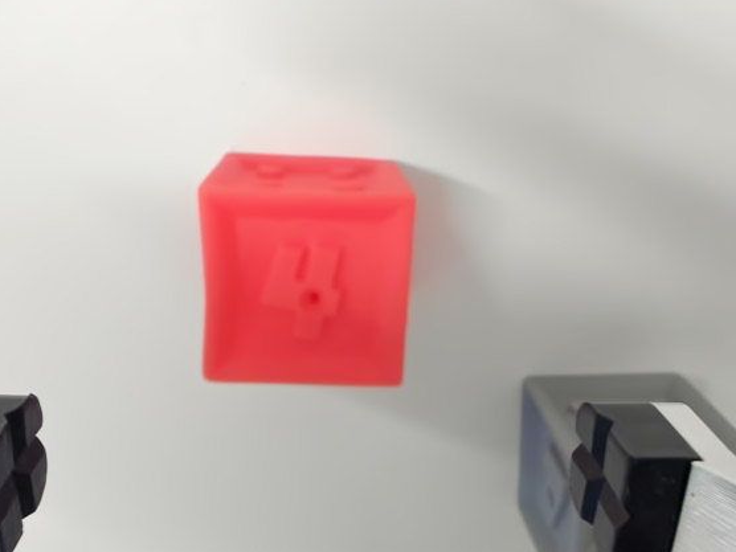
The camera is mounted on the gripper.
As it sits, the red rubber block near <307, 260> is 5 cm tall.
